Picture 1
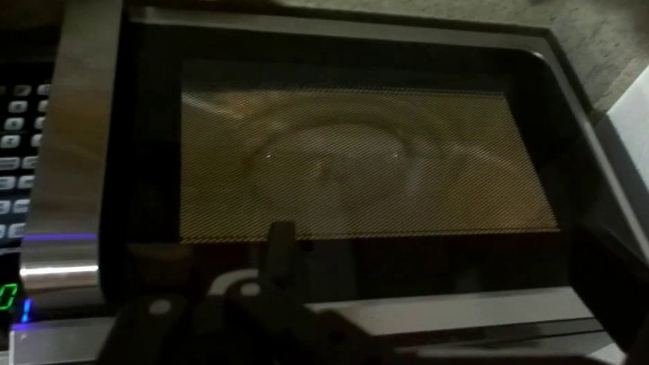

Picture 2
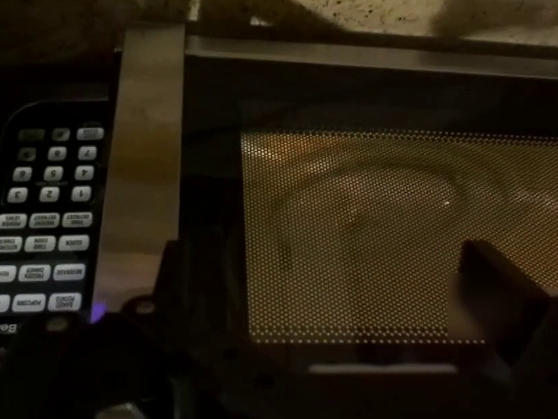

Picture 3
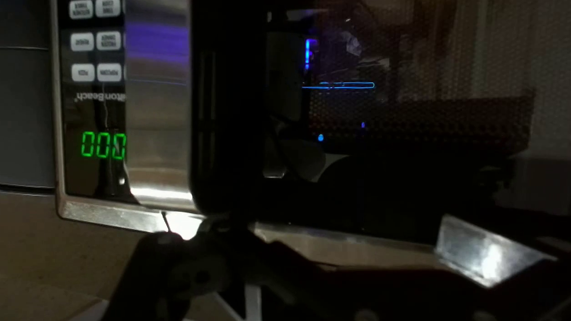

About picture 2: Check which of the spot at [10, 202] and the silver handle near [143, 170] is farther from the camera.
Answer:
spot at [10, 202]
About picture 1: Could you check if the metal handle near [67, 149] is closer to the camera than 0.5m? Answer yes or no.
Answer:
yes
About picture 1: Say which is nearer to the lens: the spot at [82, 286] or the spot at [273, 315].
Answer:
spot at [273, 315]
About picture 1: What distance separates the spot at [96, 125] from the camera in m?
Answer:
0.271
